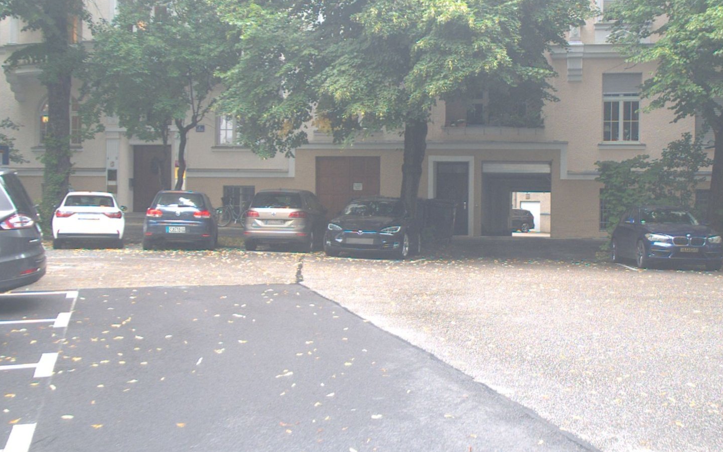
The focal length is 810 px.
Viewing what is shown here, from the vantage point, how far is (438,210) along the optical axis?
2486cm

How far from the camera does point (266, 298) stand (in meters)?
11.3

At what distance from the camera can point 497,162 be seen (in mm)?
29110

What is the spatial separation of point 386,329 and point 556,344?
185 cm

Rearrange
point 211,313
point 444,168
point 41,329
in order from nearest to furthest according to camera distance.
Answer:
point 41,329 → point 211,313 → point 444,168

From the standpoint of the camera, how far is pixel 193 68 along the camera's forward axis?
21516mm

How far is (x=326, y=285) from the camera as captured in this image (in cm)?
1298

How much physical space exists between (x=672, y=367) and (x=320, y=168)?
23.9 meters

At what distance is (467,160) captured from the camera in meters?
29.0

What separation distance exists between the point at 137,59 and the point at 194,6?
7.86 feet

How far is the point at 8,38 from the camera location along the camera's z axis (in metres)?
32.7

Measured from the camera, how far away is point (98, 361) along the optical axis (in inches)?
287

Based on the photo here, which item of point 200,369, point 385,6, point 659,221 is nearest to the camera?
point 200,369

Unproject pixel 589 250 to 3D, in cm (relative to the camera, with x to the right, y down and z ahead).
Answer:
(668, 70, 2359)

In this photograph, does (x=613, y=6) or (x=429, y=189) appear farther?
(x=429, y=189)

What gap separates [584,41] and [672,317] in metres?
20.2

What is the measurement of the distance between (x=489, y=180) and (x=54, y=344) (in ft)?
91.6

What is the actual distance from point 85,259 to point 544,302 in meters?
10.5

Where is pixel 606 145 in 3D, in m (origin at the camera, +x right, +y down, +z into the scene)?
(8.58, -2.67, 28.12)

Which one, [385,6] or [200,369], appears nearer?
[200,369]

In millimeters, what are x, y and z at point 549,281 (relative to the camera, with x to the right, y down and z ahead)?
(3224, 898, 13888)

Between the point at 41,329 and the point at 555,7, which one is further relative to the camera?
the point at 555,7

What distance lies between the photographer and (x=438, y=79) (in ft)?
54.3
